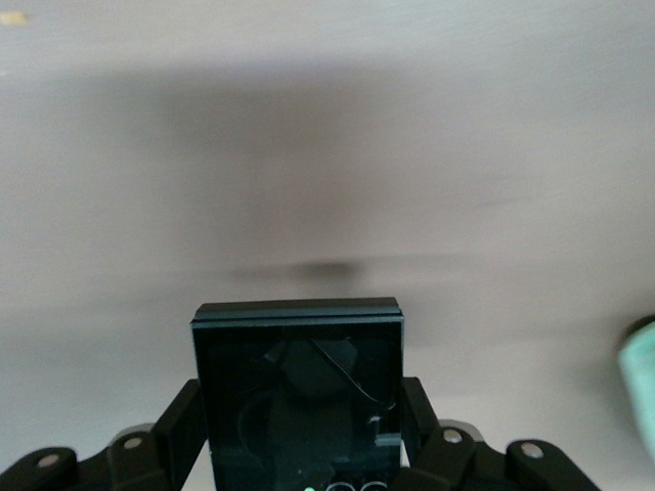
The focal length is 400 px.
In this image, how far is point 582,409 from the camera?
21.6 cm

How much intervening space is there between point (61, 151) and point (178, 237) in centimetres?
5.7

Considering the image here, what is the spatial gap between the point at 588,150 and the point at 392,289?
9.9cm

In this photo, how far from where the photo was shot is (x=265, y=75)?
147 mm

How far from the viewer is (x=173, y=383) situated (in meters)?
0.21

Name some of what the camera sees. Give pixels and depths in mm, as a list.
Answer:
- phone [297,368]: 135 mm

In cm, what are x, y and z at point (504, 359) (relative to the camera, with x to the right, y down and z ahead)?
(9.0, 5.8, 20.3)

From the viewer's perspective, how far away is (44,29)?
5.57 inches

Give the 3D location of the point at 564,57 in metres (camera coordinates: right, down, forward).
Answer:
(0.086, -0.069, 0.144)

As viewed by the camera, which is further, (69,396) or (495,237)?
(69,396)

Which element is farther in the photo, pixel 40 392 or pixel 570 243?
pixel 40 392

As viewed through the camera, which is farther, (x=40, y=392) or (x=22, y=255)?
(x=40, y=392)

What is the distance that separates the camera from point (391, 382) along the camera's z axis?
13.6 cm

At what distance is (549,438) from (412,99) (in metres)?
0.20

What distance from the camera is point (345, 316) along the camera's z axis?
0.13 m

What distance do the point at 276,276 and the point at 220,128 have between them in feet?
0.23

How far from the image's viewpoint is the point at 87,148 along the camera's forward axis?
0.16 metres

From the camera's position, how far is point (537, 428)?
0.730ft
